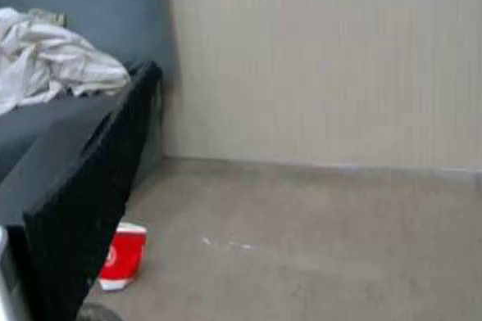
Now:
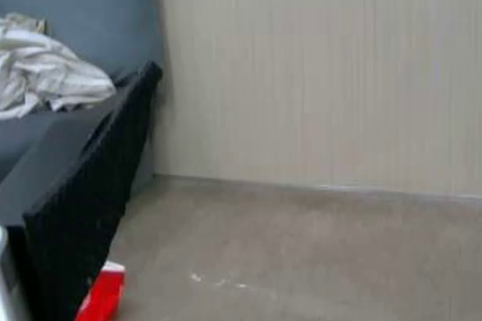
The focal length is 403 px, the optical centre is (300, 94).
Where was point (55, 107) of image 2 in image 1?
[76, 93]
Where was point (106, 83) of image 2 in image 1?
[122, 72]
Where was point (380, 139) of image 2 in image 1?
[371, 120]
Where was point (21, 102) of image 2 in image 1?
[46, 89]
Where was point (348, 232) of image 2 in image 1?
[342, 202]
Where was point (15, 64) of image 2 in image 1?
[40, 54]
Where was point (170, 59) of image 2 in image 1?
[178, 49]
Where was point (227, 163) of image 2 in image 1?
[231, 144]
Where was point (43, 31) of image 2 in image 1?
[63, 24]
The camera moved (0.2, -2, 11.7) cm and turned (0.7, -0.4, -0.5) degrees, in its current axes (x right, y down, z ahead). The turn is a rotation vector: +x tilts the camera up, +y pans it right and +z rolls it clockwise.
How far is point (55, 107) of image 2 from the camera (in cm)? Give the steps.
In image 1: (76, 93)
Lens distortion: small
Without the rotation = (76, 93) rotated by (-0.7, 0.4, 0.5) degrees = (80, 96)
Parallax in x = 80 - 55 = 25 px
Pixels from centre = 80 - 300 = -220 px
Depth = (focal length · move right - pixels from centre · move ahead) / parallax = (403 · 0.2 - (-220) · 11.7) / 25 = (80.6 - (-2574)) / 25 = 2654.6 / 25 = 106.2 cm
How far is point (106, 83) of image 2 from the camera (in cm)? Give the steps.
In image 1: (122, 72)
Lens distortion: small, but non-square pixels can throw off triangulation
Estimated depth ≈ 115.1 cm
